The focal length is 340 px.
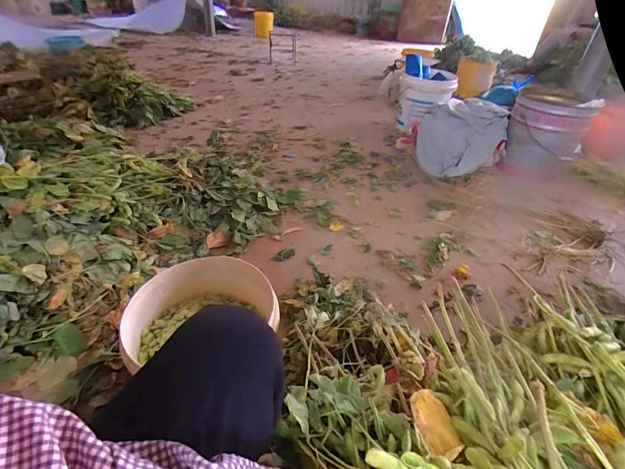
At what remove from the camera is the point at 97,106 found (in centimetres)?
147.3

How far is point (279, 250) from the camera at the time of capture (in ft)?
3.292

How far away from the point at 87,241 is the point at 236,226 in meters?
0.392

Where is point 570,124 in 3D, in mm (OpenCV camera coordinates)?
(1001, -428, 1304)

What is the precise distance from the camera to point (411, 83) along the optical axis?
67.15 inches

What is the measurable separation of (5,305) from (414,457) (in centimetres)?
76.6

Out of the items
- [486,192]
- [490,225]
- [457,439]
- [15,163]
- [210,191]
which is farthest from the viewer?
[486,192]

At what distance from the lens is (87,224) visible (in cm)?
78.8

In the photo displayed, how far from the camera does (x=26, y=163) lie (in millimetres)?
790

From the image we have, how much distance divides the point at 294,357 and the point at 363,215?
0.635 metres

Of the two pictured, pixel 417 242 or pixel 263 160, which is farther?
pixel 263 160

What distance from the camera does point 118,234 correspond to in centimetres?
83.5

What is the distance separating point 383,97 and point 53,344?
7.118ft

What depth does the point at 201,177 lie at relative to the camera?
1.036 meters

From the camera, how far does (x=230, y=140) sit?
1.533m

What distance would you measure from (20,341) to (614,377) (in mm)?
980

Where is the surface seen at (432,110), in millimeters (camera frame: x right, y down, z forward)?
(563, -584, 1581)

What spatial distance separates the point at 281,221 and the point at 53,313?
2.088ft

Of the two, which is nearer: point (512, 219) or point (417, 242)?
point (417, 242)

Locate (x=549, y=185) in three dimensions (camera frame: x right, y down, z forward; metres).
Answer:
(0.984, -0.203, 1.392)

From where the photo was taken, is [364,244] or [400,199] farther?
[400,199]

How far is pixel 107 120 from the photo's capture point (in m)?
1.455

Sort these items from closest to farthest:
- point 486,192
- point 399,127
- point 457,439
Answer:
1. point 457,439
2. point 486,192
3. point 399,127
